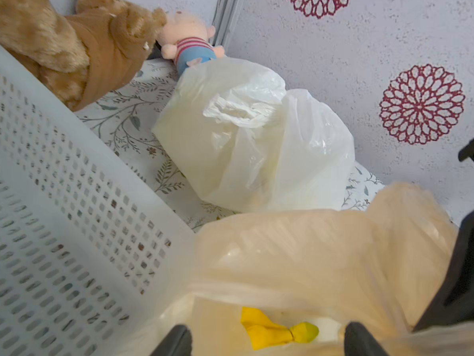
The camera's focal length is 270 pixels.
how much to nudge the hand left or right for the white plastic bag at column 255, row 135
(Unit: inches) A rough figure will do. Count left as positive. 1
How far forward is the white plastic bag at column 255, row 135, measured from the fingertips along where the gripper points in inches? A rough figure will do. 10
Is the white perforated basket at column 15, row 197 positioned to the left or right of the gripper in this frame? left
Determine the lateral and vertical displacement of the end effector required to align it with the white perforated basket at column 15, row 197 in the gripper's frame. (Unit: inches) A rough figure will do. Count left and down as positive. (11, 2)
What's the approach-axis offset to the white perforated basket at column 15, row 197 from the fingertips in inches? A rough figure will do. 7
